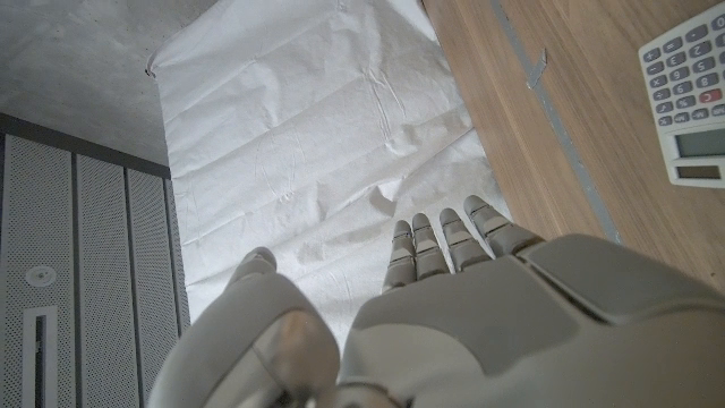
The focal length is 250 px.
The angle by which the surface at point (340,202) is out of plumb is 7 deg.
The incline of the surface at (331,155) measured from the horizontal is 88 deg.
